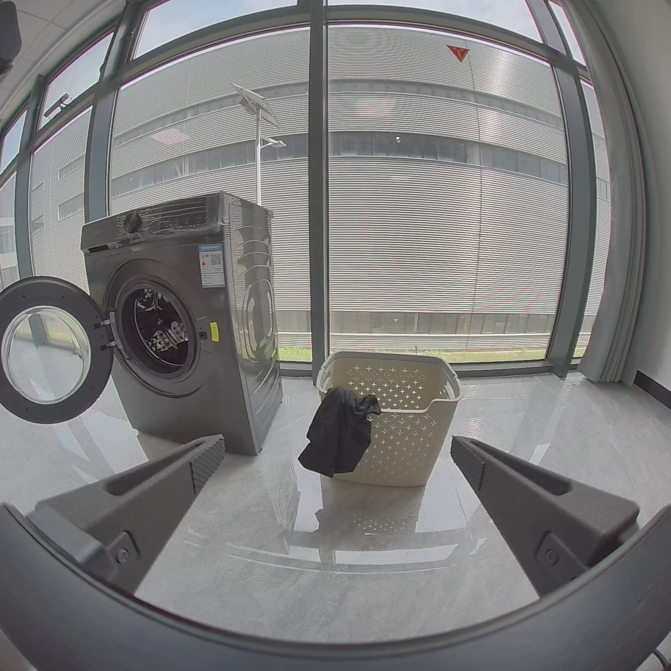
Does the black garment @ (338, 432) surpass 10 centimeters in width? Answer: yes
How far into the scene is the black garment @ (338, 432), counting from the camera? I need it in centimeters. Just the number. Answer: 53.0
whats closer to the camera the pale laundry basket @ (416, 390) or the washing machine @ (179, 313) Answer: washing machine
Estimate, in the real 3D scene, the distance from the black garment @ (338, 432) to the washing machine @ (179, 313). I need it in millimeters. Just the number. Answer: 530
